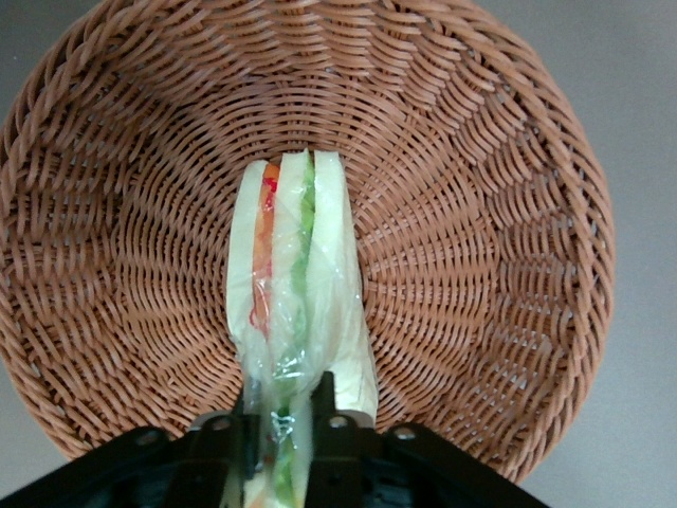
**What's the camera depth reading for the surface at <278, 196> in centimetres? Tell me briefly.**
The depth at the surface at <278, 196> is 17.3 cm.

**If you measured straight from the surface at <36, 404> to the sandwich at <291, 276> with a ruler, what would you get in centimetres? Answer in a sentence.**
Measured point to point, the surface at <36, 404> and the sandwich at <291, 276> are 16.2 cm apart.

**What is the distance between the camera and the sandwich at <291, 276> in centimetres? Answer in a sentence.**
The estimated depth of the sandwich at <291, 276> from the camera is 15.5 cm.

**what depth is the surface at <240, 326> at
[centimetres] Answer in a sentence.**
The estimated depth of the surface at <240, 326> from the camera is 15.4 cm.

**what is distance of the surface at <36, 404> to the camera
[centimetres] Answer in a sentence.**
From the viewpoint of this photo, the surface at <36, 404> is 20.9 cm away.

